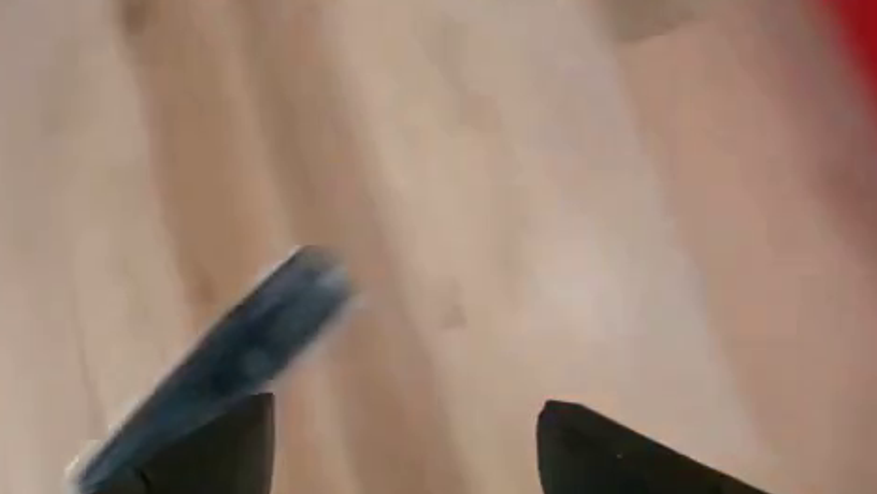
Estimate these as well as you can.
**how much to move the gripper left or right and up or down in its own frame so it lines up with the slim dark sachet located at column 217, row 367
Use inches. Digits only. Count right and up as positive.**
-2.4, -1.7

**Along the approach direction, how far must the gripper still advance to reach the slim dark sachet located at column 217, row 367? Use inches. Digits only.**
4.3

